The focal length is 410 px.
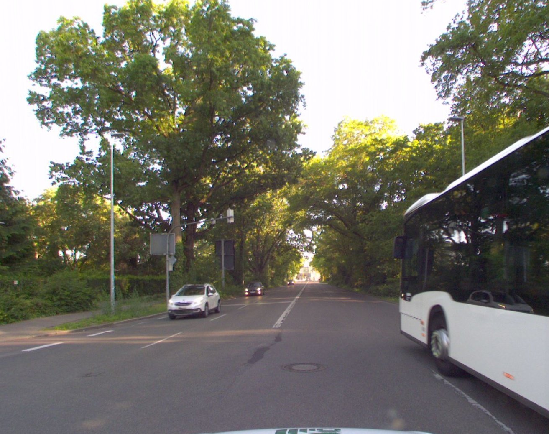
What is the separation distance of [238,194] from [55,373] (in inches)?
1004

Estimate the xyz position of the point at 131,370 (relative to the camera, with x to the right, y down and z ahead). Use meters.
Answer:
(-2.50, 2.66, 7.01)

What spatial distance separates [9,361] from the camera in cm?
878

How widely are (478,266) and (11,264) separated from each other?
92.3 ft

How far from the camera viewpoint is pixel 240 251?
51.4 m

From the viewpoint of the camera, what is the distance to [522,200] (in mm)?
6187

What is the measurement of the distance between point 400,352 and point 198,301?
12.3m

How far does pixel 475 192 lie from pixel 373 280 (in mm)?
34639

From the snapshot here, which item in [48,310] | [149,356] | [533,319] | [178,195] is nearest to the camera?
[533,319]

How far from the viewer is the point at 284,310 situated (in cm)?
1917

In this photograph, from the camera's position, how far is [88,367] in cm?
745

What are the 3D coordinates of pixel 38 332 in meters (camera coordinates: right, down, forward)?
(-8.36, 4.10, 14.65)

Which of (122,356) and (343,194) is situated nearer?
(122,356)

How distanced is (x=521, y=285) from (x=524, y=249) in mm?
1397

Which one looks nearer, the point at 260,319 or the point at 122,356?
the point at 122,356

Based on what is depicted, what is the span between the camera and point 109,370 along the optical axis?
23.6ft

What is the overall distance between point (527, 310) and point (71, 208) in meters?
23.5

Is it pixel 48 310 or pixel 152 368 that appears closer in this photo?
pixel 152 368

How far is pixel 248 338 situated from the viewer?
10.2 meters

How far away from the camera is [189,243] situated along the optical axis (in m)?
32.5

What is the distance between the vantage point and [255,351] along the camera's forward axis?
819cm

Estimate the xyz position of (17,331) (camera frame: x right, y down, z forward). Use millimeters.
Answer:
(-9171, 4128, 14810)

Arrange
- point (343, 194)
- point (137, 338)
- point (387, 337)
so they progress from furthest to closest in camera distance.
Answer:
point (343, 194) > point (137, 338) > point (387, 337)
